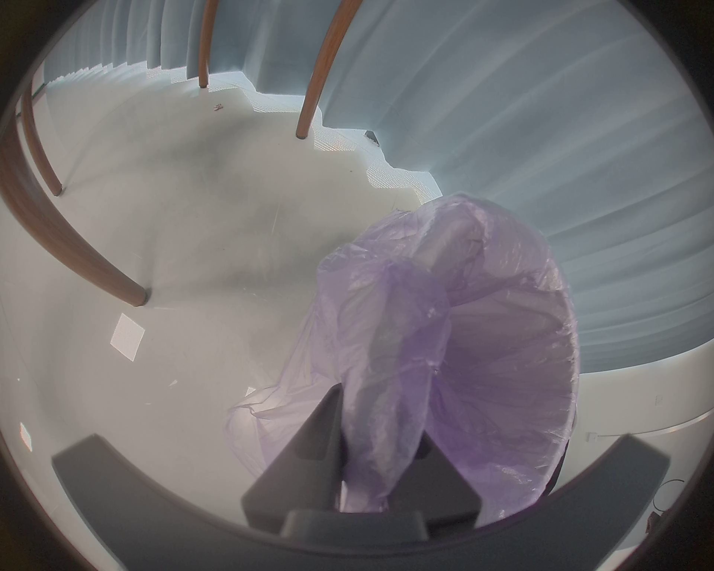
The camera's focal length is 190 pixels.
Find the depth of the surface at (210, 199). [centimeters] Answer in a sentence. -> The surface at (210, 199) lies at roughly 24.7 centimeters from the camera.
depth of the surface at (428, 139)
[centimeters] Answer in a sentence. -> The distance between the lens and the surface at (428, 139) is 33.4 centimeters.
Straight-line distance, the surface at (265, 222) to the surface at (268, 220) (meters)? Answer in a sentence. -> From the surface at (265, 222) to the surface at (268, 220) it is 0.007 meters.
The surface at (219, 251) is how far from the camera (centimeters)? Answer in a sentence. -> The z-distance from the camera to the surface at (219, 251) is 24.2 centimeters.
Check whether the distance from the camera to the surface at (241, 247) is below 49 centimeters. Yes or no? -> Yes
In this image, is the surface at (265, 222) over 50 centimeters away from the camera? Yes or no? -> No
